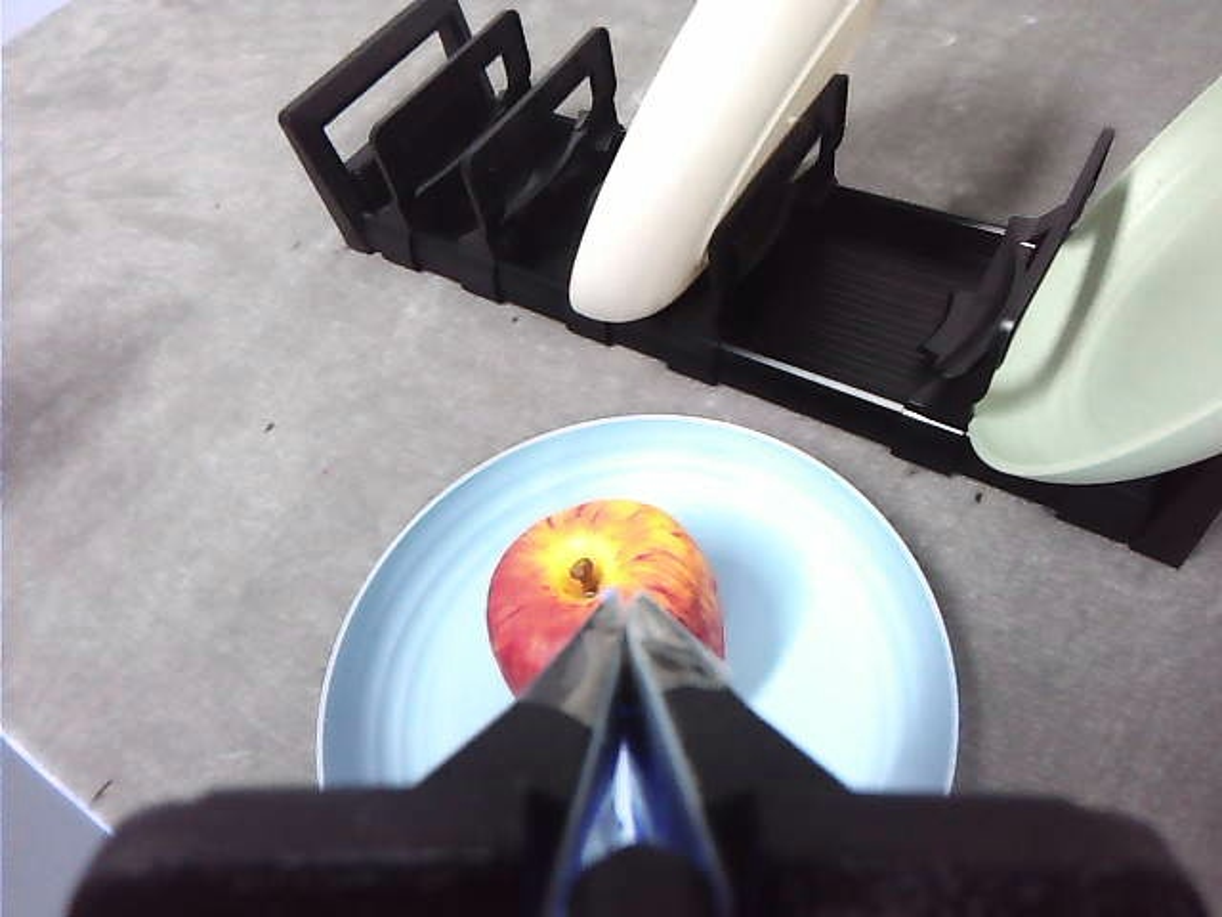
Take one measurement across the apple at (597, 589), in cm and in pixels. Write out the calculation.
Physical span ≈ 6.7 cm
Opposite edges: (488, 610), (710, 569)
Span in the image = √((710 − 488)² + (610 − 569)²) = 226 px
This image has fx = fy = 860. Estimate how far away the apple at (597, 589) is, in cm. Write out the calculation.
Depth = focal length × physical span ÷ span in the image = 860 × 6.7 ÷ 226 = 25.5 cm
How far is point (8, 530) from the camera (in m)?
0.377
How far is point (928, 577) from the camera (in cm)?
30.0
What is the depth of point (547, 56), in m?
0.526
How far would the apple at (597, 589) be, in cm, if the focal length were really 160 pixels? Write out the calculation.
Depth = focal length × physical span ÷ span in the image = 160 × 6.7 ÷ 226 = 4.7 cm
